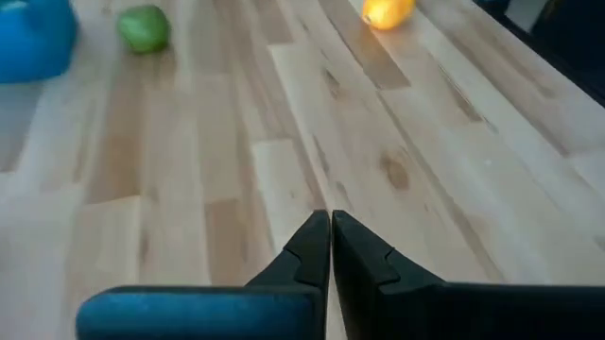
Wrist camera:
**Question:** camera to the surface at (160, 40) distance pls
a: 622 millimetres
b: 322 millimetres
**Answer:** b

**Question:** As seen in the photo, which lies farther from the camera: the surface at (587, 246) or the surface at (454, 103)?
a: the surface at (454, 103)
b: the surface at (587, 246)
**Answer:** a

**Question:** Estimate how far from the lens the surface at (195, 54) is.
a: 176 millimetres
b: 333 millimetres
**Answer:** b

**Question:** Camera distance of the surface at (59, 190)?
a: 224 millimetres
b: 473 millimetres
**Answer:** a

**Question:** depth from camera for the surface at (367, 147)
a: 523 millimetres
b: 264 millimetres
**Answer:** b

